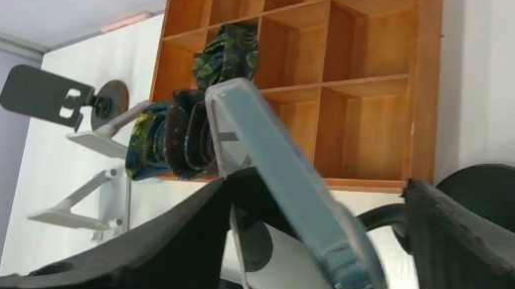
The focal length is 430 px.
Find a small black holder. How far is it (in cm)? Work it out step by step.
Position in the image: (41, 94)
Edges: (60, 125), (67, 78)
Size in pixels = √((67 − 60)² + (125 − 78)²) = 48 px
Physical size ≈ 6.7 cm
Depth = focal length × physical size / size in pixels = 430 × 6.7 / 48 = 60.0 cm
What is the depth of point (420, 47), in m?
0.334
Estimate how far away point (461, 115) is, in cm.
35.1
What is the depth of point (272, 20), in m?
0.446
